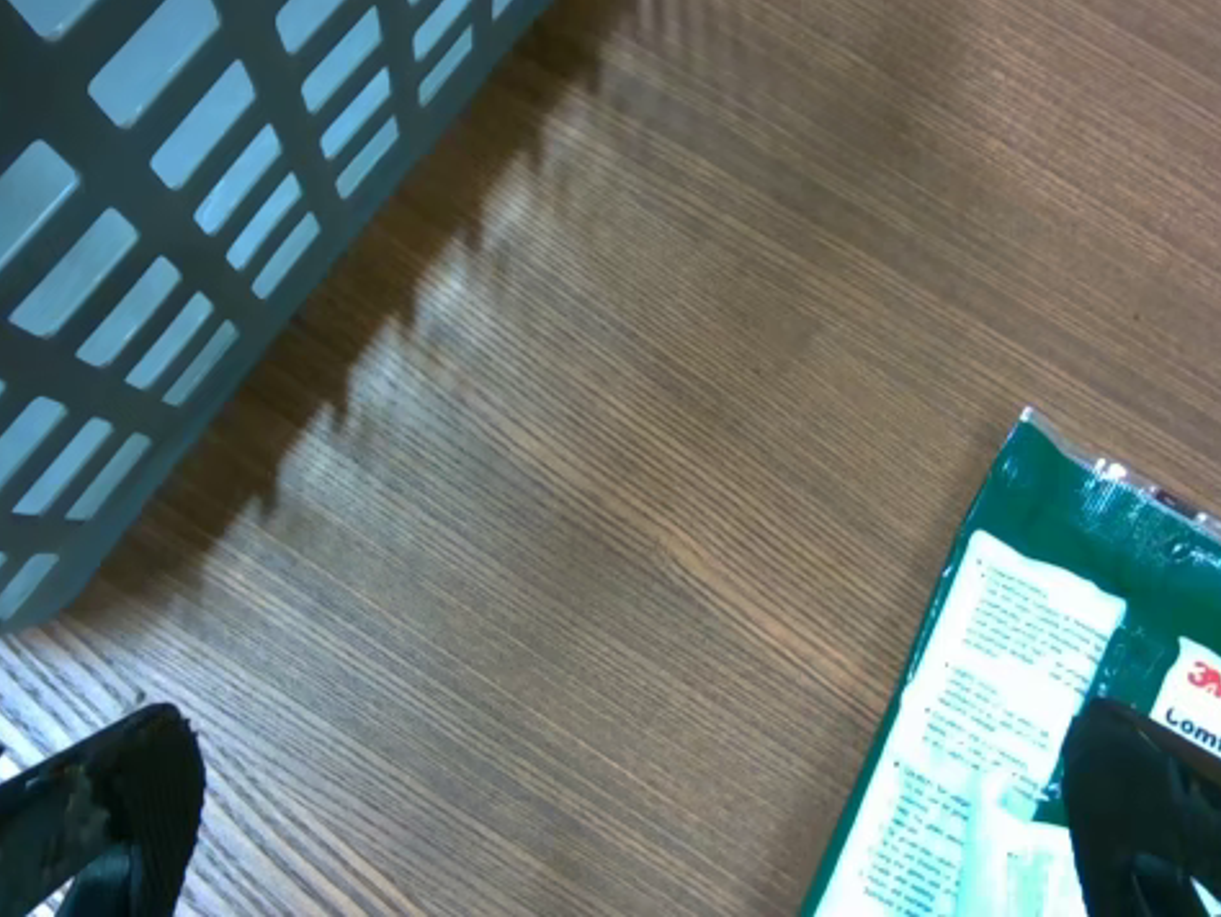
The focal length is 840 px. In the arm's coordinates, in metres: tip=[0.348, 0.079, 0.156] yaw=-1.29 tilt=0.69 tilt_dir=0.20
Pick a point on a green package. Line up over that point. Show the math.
Green package: at (1108, 596)
Spot straight below the gripper: (596, 686)
Gap right in the picture ≈ 0.161 m
Gap up in the picture ≈ 0.029 m
Picture right, in the arm's axes = (cos(yaw), sin(yaw)) = (cos(-1.29), sin(-1.29)) = (0.277, -0.961)
Picture up, in the arm's axes = (-sin(yaw), cos(yaw)) = (0.961, 0.277)
Move = gap right × picture right + gap up × picture up = 0.161 × (0.277, -0.961) + 0.029 × (0.961, 0.277) = (0.072, -0.147) m
New position = tip + move = (0.348, 0.079) + (0.072, -0.147) = (0.420, -0.068) m
Length of the move = √(0.072² + (-0.147)²) = 0.164 m
Lined up to begin with (within 0.02 m)? 0.164 ≥ 0.02, so no
